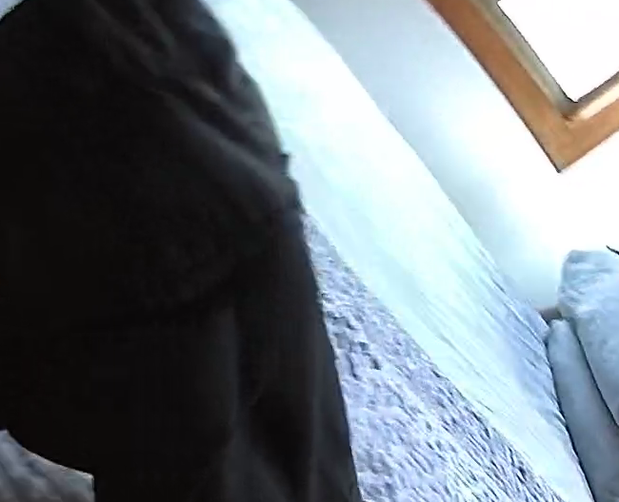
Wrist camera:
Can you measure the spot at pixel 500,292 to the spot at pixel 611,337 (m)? Roughly 0.34 metres
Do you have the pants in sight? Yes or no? Yes
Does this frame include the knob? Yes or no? No
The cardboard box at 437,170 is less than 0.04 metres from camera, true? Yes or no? I can't answer that: there isn't a cardboard box in the photo.
